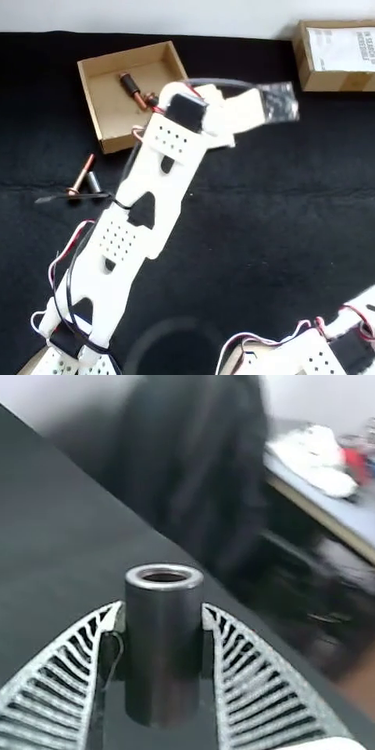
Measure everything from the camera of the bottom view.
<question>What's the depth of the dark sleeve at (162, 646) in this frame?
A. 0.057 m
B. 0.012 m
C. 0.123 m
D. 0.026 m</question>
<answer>C</answer>
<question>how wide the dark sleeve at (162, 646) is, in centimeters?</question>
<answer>2.0 cm.</answer>
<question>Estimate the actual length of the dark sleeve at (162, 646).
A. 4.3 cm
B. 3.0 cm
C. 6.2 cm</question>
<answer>A</answer>
